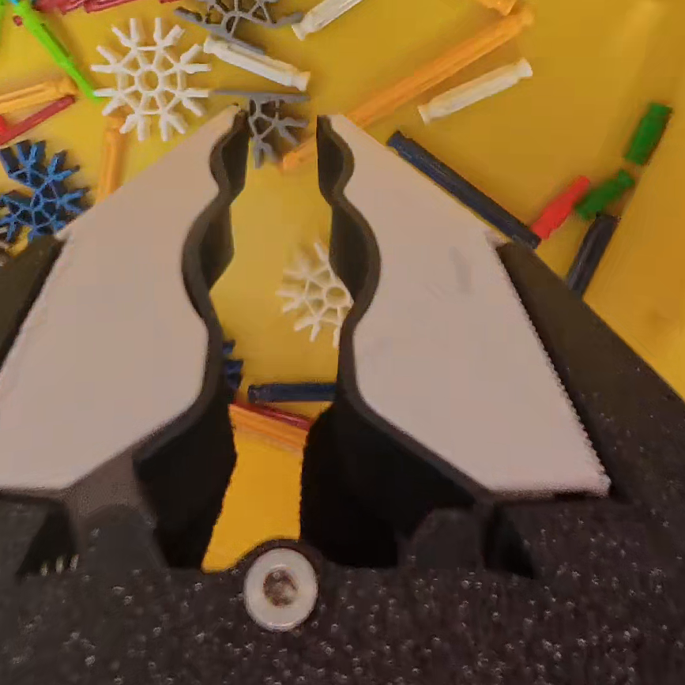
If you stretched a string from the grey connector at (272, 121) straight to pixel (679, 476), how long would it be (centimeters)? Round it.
Approximately 14 centimeters.

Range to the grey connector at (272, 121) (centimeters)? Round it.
Approximately 18 centimeters.

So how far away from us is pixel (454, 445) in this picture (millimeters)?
Approximately 74 millimeters.

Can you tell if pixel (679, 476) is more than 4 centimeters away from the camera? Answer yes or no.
Yes.

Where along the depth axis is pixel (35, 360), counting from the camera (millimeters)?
Approximately 77 millimeters.

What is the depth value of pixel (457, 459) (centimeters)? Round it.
Approximately 7 centimeters.

